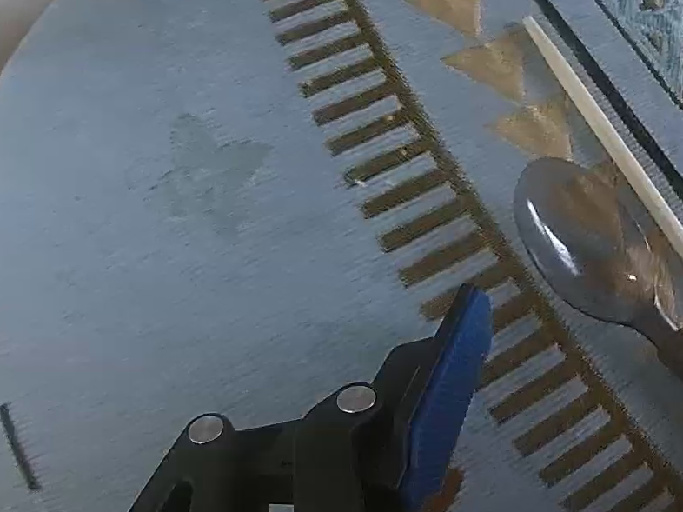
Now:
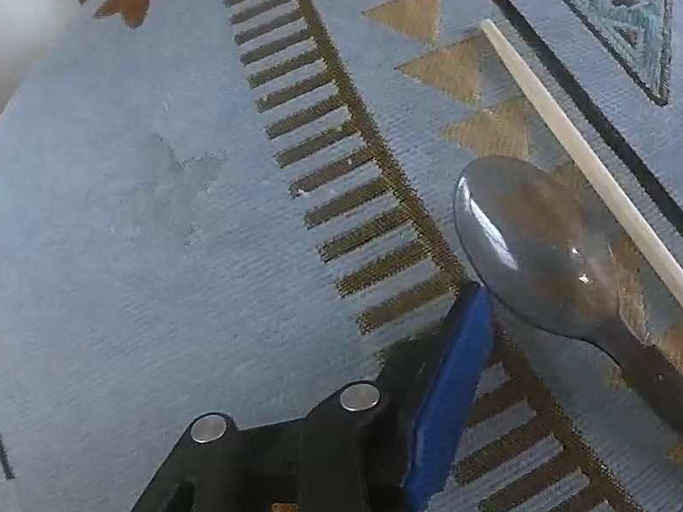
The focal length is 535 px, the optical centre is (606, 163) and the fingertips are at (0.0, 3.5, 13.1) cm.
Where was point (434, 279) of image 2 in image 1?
[492, 269]
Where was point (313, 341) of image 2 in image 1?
[379, 330]
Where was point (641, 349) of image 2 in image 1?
[672, 332]
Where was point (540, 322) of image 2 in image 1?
[587, 308]
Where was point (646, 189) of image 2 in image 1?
[673, 187]
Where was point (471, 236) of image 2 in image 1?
[526, 228]
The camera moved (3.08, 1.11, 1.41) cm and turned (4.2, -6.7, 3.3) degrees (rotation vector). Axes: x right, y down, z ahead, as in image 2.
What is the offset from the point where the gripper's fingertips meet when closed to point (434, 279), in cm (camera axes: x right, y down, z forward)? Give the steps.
In image 1: (492, 269)
Lens distortion: small
With the camera's turn undone = (492, 269) rotated by (-4.2, 6.7, -3.3) degrees = (562, 313)
Parallax in x = 562 - 434 = 128 px
Pixels from centre = 562 - 606 = -44 px
Depth = (focal length · move right - pixels from centre · move ahead) / parallax = (535 · 3.08 - (-44) · 1.41) / 128 = (1647.8 - (-62.04)) / 128 = 1709.84 / 128 = 13.4 cm
Right of the camera ≈ -4.6 cm
Down from the camera ≈ 3.1 cm
Offset = (right, down, depth) - fingertips = (-4.6, 3.1, 13.4) - (0.0, 3.5, 13.1) = (-4.6, -0.4, 0.3) cm
Would the fingertips close on that exact spot? maybe
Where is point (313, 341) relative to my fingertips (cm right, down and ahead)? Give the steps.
In image 1: (379, 330)
Lens distortion: too large to triangulate
Estimated depth ≈ 11.1 cm
Right of the camera ≈ -7.1 cm
Down from the camera ≈ 4.3 cm
Offset = (right, down, depth) - fingertips = (-7.1, 4.3, 11.1) - (0.0, 3.5, 13.1) = (-7.1, 0.8, -2.0) cm
Would the fingertips close on that exact spot? no
